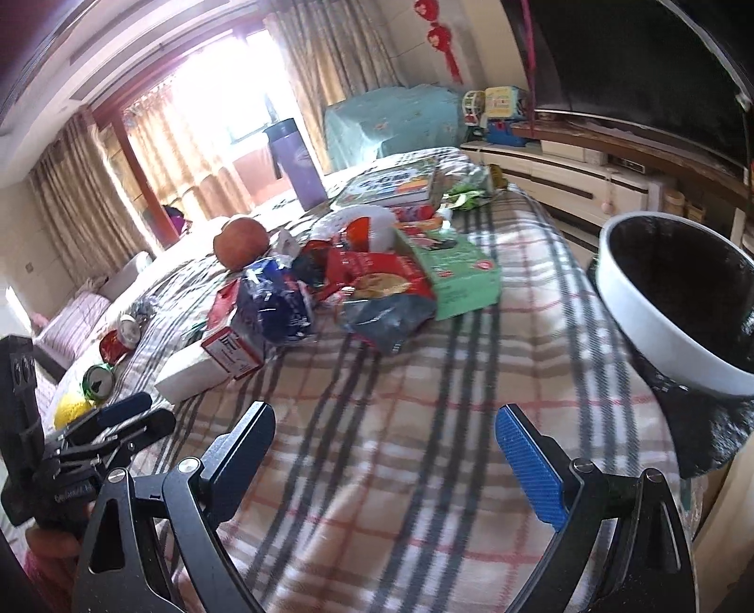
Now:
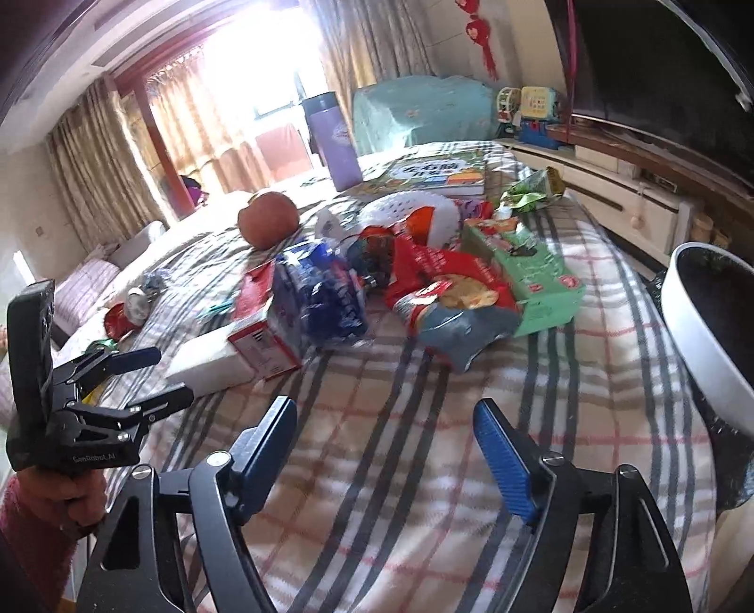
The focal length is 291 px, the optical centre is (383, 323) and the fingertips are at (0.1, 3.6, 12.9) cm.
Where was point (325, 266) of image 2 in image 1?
[277, 278]
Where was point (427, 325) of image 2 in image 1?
[363, 319]
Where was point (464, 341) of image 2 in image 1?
[390, 329]
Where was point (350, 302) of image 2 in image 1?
[297, 305]
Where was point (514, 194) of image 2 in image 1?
[453, 195]
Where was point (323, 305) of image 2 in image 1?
[273, 310]
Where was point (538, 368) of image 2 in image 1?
[458, 345]
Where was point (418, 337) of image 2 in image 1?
[355, 330]
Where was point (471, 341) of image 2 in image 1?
[395, 327]
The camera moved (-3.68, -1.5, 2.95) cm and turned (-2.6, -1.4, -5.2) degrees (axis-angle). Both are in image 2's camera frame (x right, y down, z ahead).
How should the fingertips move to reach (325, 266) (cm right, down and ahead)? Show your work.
In image 1: (277, 278)
Lens distortion: too large to triangulate
Estimated depth ≈ 18.4 cm
Right of the camera = (x - centre x) * depth / focal length = (325 - 383) * 18.4 / 291 = -3.7 cm
Down from the camera = (y - centre y) * depth / focal length = (266 - 323) * 18.4 / 291 = -3.6 cm
From the fingertips = (right, down, depth) - fingertips = (-3.7, -3.6, 18.4) - (0.1, 3.6, 12.9) = (-3.8, -7.2, 5.5) cm
Between the fingers? no
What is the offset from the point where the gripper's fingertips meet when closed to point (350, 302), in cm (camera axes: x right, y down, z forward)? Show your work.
In image 1: (297, 305)
Lens distortion: too large to triangulate
Estimated depth ≈ 17.7 cm
Right of the camera = (x - centre x) * depth / focal length = (350 - 383) * 17.7 / 291 = -2.0 cm
Down from the camera = (y - centre y) * depth / focal length = (302 - 323) * 17.7 / 291 = -1.3 cm
From the fingertips = (right, down, depth) - fingertips = (-2.0, -1.3, 17.7) - (0.1, 3.6, 12.9) = (-2.1, -4.9, 4.8) cm
Between the fingers? no
